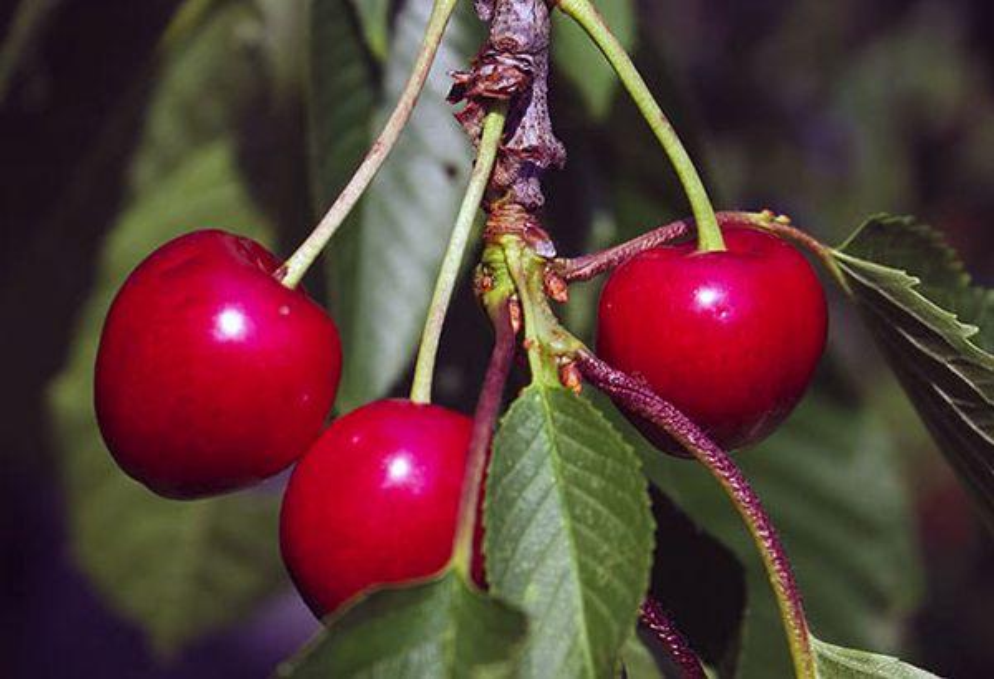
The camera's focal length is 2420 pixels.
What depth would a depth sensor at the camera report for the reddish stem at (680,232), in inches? 9.0 inches.
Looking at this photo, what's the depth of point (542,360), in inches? 8.2 inches.
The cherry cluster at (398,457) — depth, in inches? 7.8 inches.
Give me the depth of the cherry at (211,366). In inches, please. 8.1 inches.
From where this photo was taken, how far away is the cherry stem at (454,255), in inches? 8.3 inches.
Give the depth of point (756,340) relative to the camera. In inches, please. 8.5 inches.
